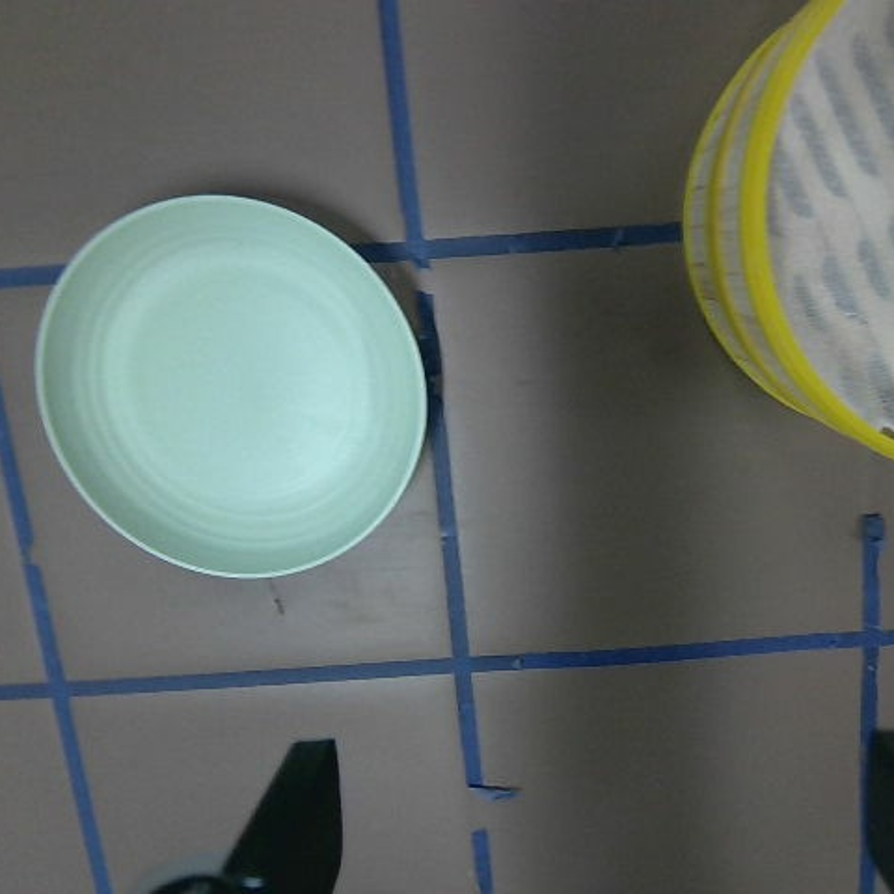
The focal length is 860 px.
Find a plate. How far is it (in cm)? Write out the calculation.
Position in the image: (233, 382)
Edge pixels: (88, 243), (372, 527)
Size in pixels = √((372 − 88)² + (527 − 243)²) = 402 px
Real size ≈ 20.1 cm
Distance = focal length × real size / size in pixels = 860 × 20.1 / 402 = 43.0 cm
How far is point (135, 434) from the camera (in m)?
0.469
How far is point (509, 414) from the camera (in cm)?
47.5
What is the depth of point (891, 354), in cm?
38.1
